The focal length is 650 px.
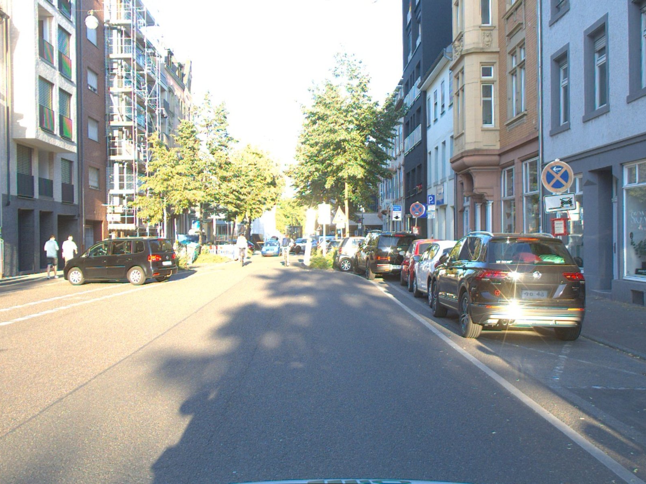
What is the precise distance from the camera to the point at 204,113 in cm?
4424

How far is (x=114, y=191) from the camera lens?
41099 millimetres

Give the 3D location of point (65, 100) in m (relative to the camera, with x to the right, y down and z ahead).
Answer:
(-12.70, -6.64, 32.13)

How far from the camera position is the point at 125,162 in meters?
41.1

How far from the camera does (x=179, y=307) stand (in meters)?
15.4

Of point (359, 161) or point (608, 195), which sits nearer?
point (608, 195)

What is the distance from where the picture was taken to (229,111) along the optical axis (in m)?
44.8

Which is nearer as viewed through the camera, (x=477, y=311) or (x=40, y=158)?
(x=477, y=311)

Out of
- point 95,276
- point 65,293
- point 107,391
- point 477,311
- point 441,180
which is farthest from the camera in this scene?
point 441,180

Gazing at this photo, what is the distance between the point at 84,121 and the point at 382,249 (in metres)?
22.0

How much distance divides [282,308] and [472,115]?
1323 cm

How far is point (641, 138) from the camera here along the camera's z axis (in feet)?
45.6

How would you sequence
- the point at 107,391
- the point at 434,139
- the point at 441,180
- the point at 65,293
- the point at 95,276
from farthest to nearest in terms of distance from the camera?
the point at 434,139
the point at 441,180
the point at 95,276
the point at 65,293
the point at 107,391

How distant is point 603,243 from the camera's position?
16469 mm

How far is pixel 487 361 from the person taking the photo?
8506 millimetres

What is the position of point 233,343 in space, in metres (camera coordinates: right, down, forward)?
(-1.36, 1.46, 9.85)

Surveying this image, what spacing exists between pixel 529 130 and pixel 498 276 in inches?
506

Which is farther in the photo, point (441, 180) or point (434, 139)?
point (434, 139)

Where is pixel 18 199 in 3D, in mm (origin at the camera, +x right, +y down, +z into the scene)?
(-13444, -1786, 28835)

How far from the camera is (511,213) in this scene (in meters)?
24.7

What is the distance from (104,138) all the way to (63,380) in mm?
36149

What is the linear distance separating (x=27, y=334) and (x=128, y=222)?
35707 millimetres

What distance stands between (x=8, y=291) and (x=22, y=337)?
12.9m
